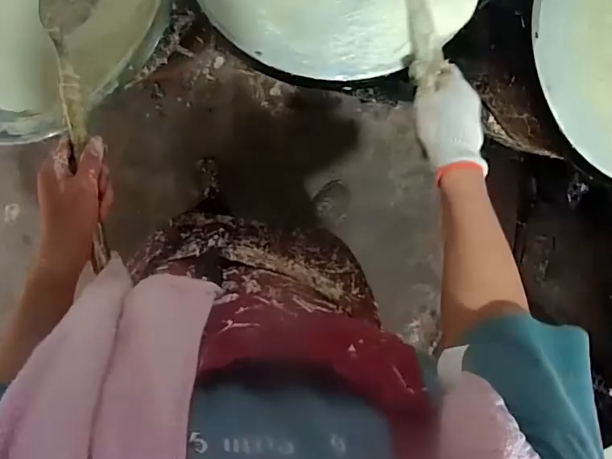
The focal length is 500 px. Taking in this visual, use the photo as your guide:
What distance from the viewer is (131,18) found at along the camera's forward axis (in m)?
0.688

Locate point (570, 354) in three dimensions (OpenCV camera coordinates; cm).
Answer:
(23.1, 11.4, 38.3)

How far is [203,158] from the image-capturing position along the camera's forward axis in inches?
52.51

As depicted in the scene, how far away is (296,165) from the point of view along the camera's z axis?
1.391 metres

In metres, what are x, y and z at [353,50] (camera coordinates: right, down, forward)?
(0.057, -0.214, 0.564)

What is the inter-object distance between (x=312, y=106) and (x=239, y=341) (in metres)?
1.109

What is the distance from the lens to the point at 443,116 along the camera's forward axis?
0.491 metres

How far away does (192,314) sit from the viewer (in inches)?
12.98

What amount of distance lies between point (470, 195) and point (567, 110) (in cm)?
23.4

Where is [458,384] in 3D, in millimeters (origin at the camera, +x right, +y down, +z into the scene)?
(92, 96, 285)

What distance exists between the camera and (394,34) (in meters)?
0.556

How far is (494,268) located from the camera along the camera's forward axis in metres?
0.466

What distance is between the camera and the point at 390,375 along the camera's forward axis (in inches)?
12.56

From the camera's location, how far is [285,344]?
0.305 m
